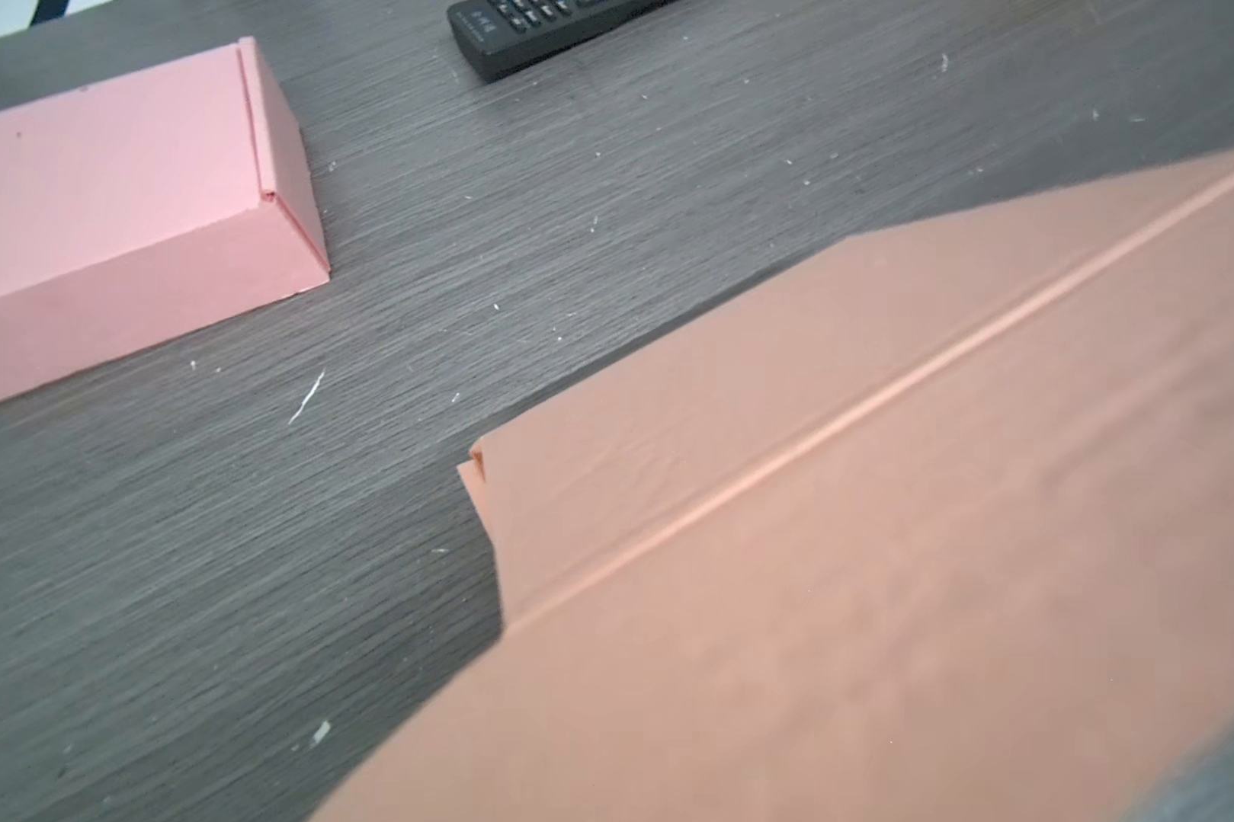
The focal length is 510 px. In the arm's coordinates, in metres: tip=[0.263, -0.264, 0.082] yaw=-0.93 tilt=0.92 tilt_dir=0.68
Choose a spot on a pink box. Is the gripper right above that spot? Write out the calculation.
Pink box: at (94, 220)
Going straight down, the gripper lands at: (620, 720)
Error right in the image ≈ -0.196 m
Error up in the image ≈ 0.160 m
Image right, in the arm's axes = (cos(yaw), sin(yaw)) = (cos(-0.93), sin(-0.93)) = (0.598, -0.802)
Image up, in the arm's axes = (-sin(yaw), cos(yaw)) = (0.802, 0.598)
Move = error right · image right + error up · image up = -0.196 · (0.598, -0.802) + 0.160 · (0.802, 0.598) = (0.011, 0.253) m
Goal = tip + move = (0.263, -0.264) + (0.011, 0.253) = (0.274, -0.011) m
Length of the move = √(0.011² + 0.253²) = 0.253 m
Lined up (within 0.02 m)? 0.253 ≥ 0.02, so no
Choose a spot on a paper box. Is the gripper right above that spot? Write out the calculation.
Paper box: at (739, 699)
Going straight down, the gripper lands at: (620, 720)
Error right in the image ≈ 0.016 m
Error up in the image ≈ 0.004 m
Image right, in the arm's axes = (cos(yaw), sin(yaw)) = (cos(-0.93), sin(-0.93)) = (0.598, -0.802)
Image up, in the arm's axes = (-sin(yaw), cos(yaw)) = (0.802, 0.598)
Move = error right · image right + error up · image up = 0.016 · (0.598, -0.802) + 0.004 · (0.802, 0.598) = (0.013, -0.010) m
Goal = tip + move = (0.263, -0.264) + (0.013, -0.010) = (0.276, -0.274) m
Length of the move = √(0.013² + (-0.010)²) = 0.016 m
Lined up (within 0.02 m)? 0.016 < 0.02, so yes
